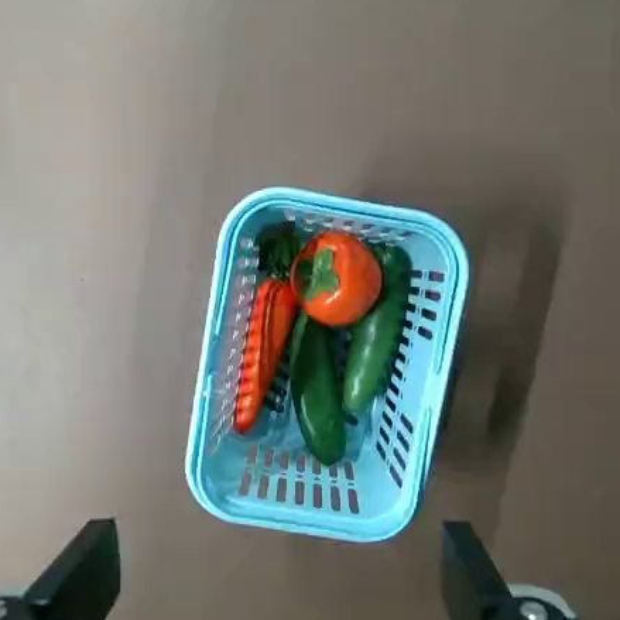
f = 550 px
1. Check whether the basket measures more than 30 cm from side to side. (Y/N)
N
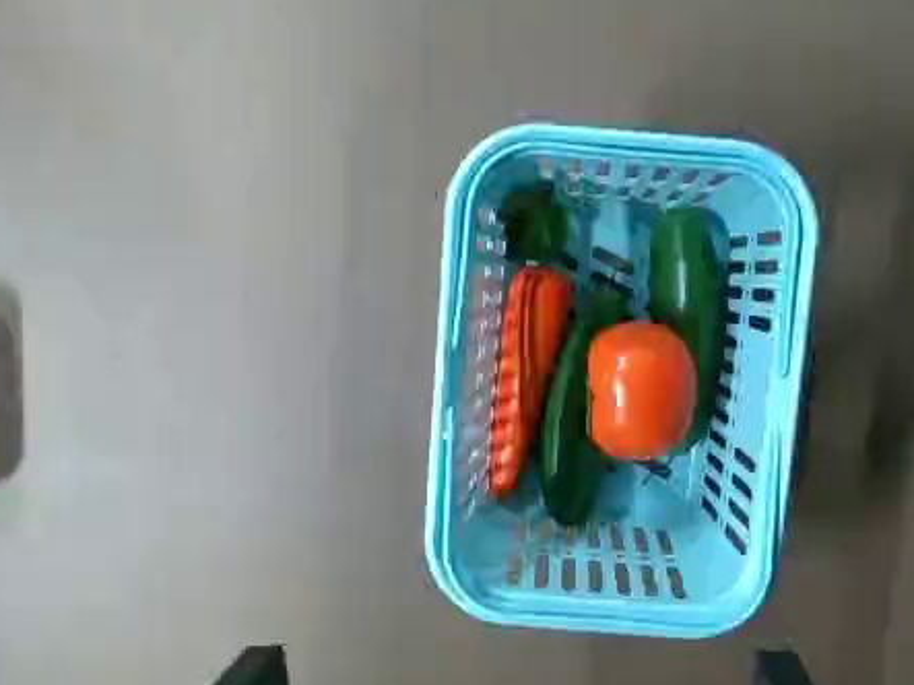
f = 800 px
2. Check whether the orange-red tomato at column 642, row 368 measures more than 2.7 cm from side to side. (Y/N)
Y
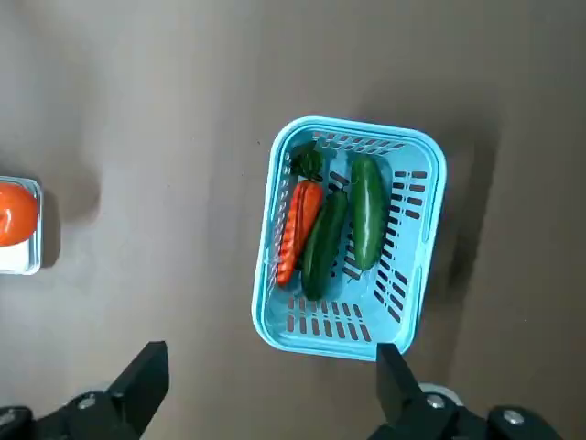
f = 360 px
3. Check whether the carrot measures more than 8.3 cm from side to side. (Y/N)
N
